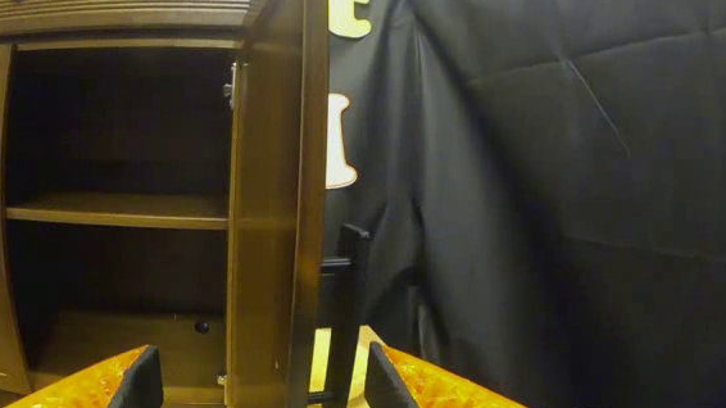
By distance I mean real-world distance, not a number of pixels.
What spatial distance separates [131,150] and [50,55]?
1.111ft

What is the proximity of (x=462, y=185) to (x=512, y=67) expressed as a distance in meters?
0.35

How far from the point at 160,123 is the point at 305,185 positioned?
635 mm

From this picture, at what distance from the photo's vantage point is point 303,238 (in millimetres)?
166

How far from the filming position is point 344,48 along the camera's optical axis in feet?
3.85

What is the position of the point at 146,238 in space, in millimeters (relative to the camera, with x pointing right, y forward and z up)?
(-411, 710, -80)

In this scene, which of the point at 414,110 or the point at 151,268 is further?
the point at 414,110

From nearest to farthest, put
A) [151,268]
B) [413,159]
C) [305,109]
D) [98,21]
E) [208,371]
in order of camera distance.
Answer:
[305,109] < [98,21] < [208,371] < [151,268] < [413,159]

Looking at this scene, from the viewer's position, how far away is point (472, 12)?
96.9cm

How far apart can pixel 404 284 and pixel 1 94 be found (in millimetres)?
1084

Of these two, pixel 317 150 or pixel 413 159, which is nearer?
pixel 317 150

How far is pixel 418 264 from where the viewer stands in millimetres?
1155

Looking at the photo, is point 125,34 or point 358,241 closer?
point 358,241

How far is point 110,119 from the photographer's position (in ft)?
2.08

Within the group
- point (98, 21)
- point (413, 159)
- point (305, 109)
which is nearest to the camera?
point (305, 109)

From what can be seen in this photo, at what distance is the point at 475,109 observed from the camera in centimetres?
99.9

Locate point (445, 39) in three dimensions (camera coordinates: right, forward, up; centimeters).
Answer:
(25.8, 107.3, 51.8)

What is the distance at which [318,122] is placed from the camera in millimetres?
161

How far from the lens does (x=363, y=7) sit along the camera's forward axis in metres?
1.21

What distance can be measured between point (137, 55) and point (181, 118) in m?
0.31

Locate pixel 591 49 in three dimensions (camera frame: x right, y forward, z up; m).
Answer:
(0.473, 0.669, 0.321)

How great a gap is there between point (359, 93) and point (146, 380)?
1154 millimetres

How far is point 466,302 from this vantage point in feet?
3.26
